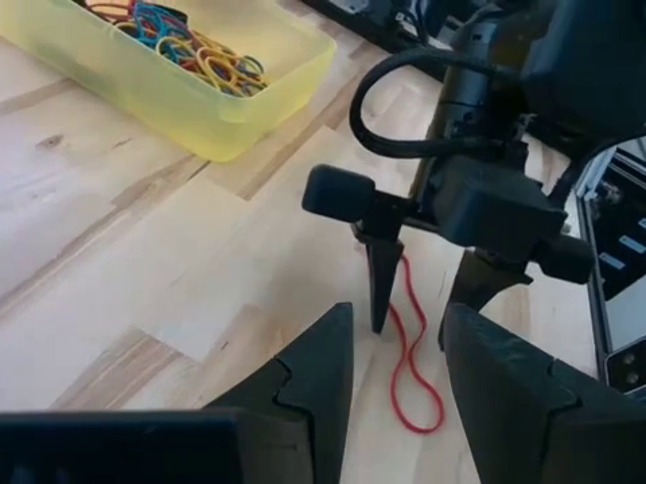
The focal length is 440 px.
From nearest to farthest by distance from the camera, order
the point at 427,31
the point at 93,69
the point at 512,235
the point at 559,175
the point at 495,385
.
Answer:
the point at 495,385, the point at 512,235, the point at 93,69, the point at 559,175, the point at 427,31

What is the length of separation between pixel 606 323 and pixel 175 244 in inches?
15.24

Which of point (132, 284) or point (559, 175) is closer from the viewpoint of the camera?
point (132, 284)

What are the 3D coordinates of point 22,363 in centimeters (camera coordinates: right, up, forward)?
(-14.0, -5.7, 21.5)

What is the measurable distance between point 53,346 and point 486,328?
0.218 m

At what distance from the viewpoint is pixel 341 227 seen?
35.3 centimetres

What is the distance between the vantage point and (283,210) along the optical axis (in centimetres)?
34.3

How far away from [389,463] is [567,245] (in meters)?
0.168

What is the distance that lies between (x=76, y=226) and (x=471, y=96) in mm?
248

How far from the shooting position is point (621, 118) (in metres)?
0.178

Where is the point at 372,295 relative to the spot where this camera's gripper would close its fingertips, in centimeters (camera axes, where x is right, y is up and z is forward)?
(1.3, -1.5, 18.2)

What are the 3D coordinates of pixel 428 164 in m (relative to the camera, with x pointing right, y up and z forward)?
(0.066, 0.048, 0.267)

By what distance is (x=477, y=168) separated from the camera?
0.231 meters

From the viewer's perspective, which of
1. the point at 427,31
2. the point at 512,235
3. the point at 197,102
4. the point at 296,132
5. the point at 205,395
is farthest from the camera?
the point at 427,31

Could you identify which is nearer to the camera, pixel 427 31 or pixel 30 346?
pixel 30 346

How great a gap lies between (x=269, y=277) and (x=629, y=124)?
219mm

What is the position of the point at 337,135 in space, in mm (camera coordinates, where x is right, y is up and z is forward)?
(15, 108, 443)

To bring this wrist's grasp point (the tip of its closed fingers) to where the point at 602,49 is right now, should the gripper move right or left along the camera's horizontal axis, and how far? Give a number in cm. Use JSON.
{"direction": "right", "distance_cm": 9.5}

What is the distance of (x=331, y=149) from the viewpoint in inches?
16.63

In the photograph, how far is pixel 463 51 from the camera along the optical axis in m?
0.249

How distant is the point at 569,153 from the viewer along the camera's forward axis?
634 millimetres

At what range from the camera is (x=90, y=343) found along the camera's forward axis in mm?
231

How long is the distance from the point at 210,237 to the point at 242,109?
0.304 feet

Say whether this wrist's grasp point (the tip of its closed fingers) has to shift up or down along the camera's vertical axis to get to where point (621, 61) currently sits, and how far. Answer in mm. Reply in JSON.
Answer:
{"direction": "up", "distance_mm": 96}

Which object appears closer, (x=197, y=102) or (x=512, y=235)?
(x=512, y=235)

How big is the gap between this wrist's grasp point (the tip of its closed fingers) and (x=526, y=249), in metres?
0.135

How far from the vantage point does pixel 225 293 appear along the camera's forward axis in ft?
0.907
